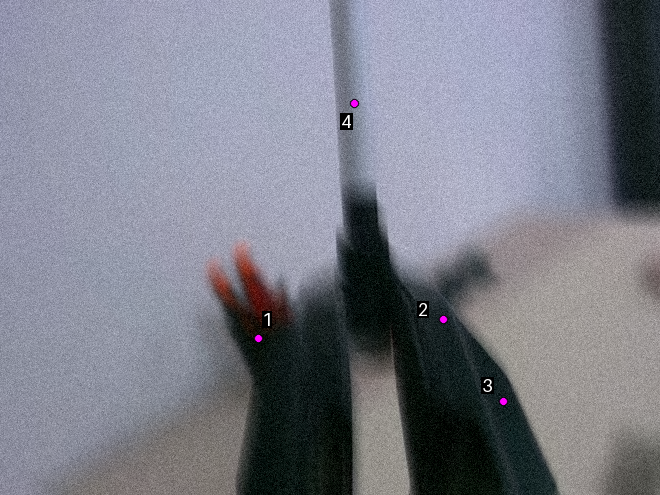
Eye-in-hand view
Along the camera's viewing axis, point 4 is four inches out.
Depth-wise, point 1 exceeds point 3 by fifteen inches.
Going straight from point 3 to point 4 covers three inches.
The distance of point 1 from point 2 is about sixteen inches.
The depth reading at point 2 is three inches.
